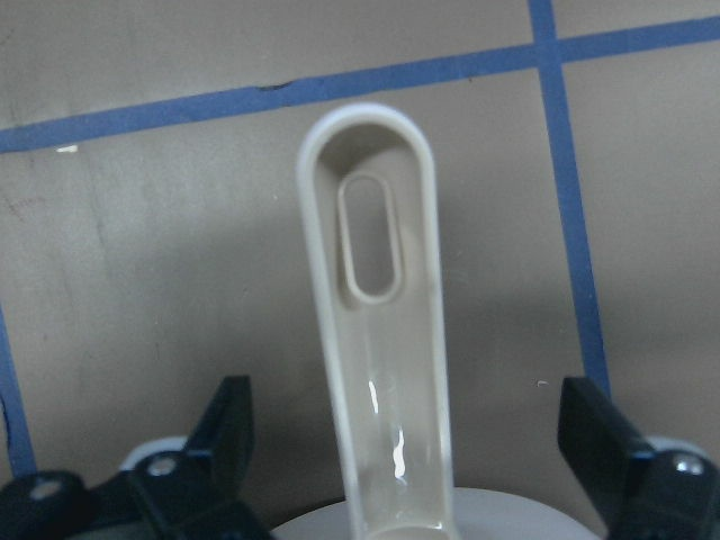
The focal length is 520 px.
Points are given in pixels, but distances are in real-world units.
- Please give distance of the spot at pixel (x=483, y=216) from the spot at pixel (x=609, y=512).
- 12.5cm
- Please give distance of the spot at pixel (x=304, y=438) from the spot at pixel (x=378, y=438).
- 3.0cm
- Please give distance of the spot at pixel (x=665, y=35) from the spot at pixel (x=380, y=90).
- 12.2cm
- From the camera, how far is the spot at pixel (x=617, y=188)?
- 21.6cm
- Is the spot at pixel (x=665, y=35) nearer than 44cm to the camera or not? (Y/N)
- Y
